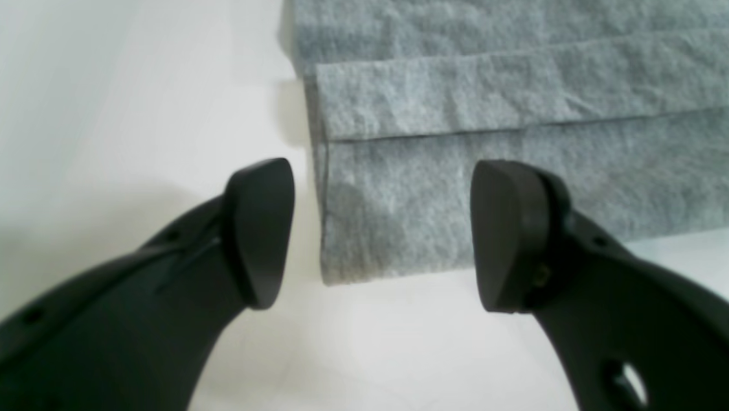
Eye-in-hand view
**Question:** Need depth of the spot at (281, 140) from the camera. Report lengths in centimetres. Reply in plain English.
**Answer:** The distance between the lens and the spot at (281, 140) is 18.8cm.

**Question:** what's the real distance the spot at (445, 391) to the spot at (586, 131)
Report lengths in centimetres. Reply in plain English.
**Answer:** Measured in 3D, the distance from the spot at (445, 391) to the spot at (586, 131) is 13.8cm.

**Question:** How much is the distance from the spot at (9, 251) to the spot at (123, 107) (centimetres)? Reply in plain English.
**Answer:** The direct distance between the spot at (9, 251) and the spot at (123, 107) works out to 9.4cm.

**Question:** Estimate the distance that separates the spot at (87, 28) and the spot at (717, 275). Report lengths in centimetres. Reply in plain English.
**Answer:** The 3D distance between the spot at (87, 28) and the spot at (717, 275) comes to 36.2cm.

